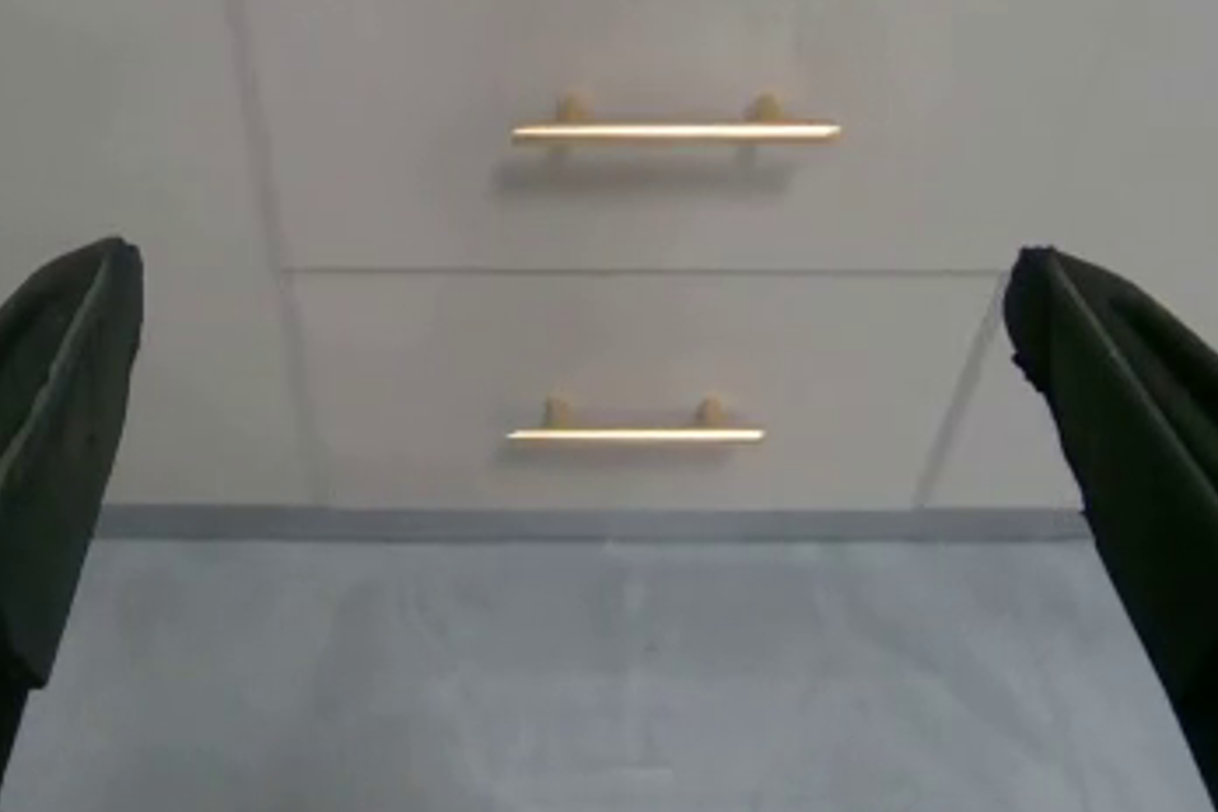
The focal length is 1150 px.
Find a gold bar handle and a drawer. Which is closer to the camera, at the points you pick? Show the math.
Gold bar handle: pixel (568, 131), depth ≈ 57.5 cm
Drawer: pixel (446, 348), depth ≈ 69.6 cm
Depths: 57.5 < 69.6
Closer: gold bar handle
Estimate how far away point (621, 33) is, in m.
0.546
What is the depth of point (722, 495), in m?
0.827
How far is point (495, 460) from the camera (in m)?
0.782
